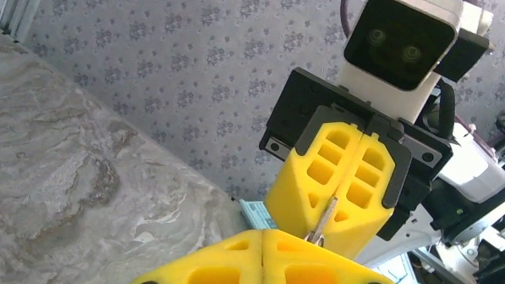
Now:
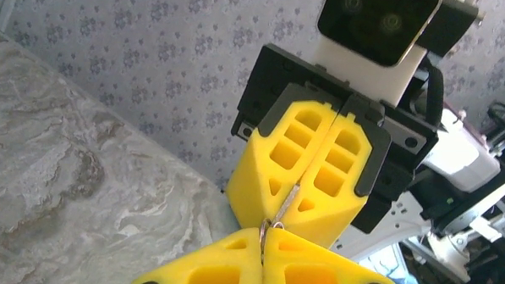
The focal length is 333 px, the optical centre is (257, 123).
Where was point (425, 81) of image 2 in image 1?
[437, 97]
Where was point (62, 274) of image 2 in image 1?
[82, 279]
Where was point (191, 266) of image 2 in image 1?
on the gripper
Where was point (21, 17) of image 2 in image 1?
[40, 29]
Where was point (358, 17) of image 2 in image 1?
[377, 47]
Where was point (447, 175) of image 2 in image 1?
[457, 185]
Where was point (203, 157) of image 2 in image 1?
[214, 165]
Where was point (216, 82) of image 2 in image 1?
[227, 92]
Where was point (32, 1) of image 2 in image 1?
[51, 14]
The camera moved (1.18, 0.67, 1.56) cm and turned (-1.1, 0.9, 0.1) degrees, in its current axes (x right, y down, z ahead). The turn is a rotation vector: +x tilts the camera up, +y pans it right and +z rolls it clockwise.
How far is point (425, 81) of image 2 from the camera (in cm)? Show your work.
In image 1: (437, 97)
Lens distortion: small
With the camera's turn undone = (437, 97) rotated by (1.1, -0.9, -0.1) degrees = (431, 90)
Disparity in y = 90 - 81 = 9 px, too small to triangulate
Depth: about 24.7 cm
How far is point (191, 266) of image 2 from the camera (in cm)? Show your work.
In image 1: it moves with the camera, so can't triangulate
Depth: about 7.0 cm
